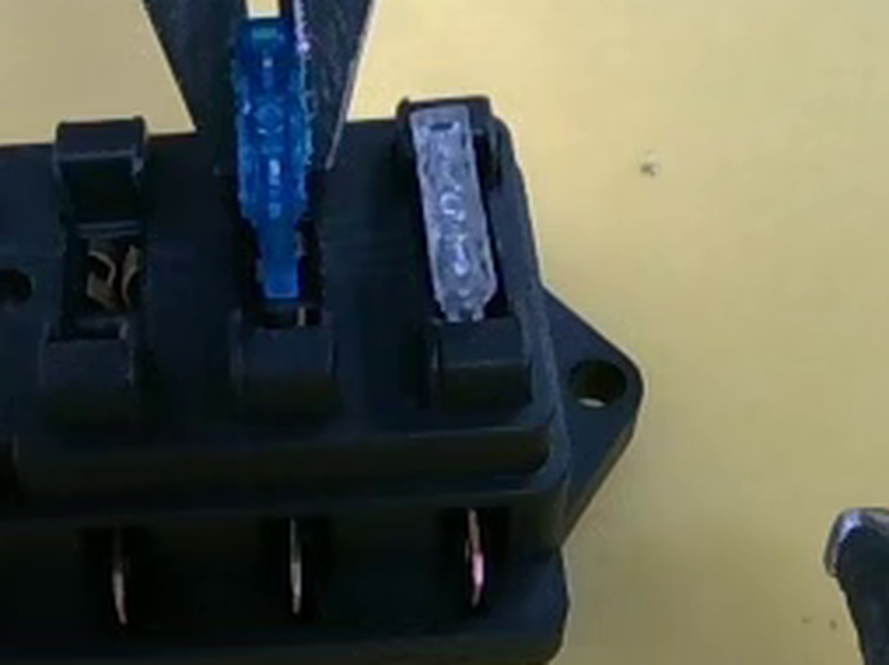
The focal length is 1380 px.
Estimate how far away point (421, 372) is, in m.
0.101
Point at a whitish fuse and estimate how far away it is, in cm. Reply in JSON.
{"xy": [453, 218], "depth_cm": 10.2}
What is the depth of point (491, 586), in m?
0.110
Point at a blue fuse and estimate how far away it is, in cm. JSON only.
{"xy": [267, 138], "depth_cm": 9.6}
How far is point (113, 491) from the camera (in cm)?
10.4
